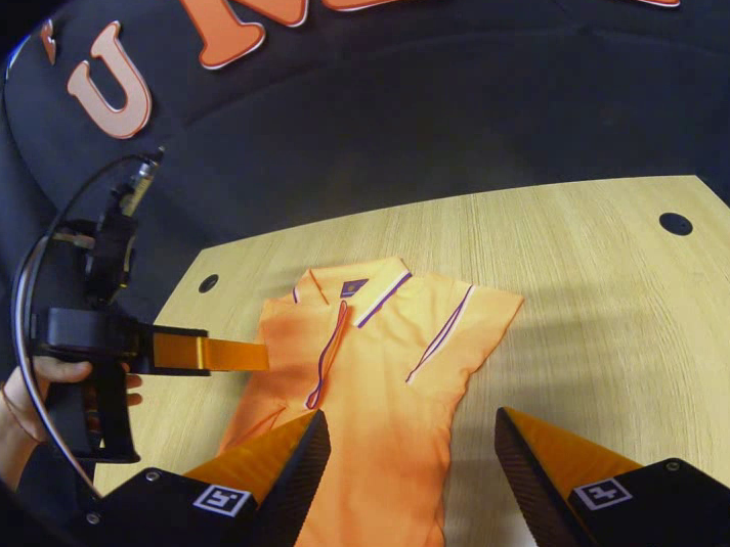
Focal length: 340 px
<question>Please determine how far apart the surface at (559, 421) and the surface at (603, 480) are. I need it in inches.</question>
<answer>7.8 inches</answer>
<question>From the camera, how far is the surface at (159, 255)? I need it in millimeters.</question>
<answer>727 millimeters</answer>
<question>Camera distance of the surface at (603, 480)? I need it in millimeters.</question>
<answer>62 millimeters</answer>
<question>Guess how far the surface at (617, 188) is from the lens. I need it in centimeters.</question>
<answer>40.7 centimeters</answer>
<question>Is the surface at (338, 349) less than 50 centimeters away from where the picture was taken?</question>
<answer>Yes</answer>
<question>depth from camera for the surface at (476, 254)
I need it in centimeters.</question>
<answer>42.2 centimeters</answer>
